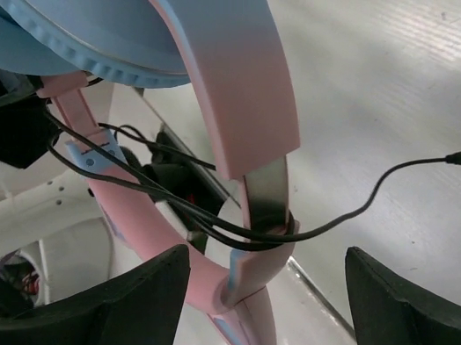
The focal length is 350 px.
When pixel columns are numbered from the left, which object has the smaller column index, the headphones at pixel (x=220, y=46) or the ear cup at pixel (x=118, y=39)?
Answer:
the ear cup
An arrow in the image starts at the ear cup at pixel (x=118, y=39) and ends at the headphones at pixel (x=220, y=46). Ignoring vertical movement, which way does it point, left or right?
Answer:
right
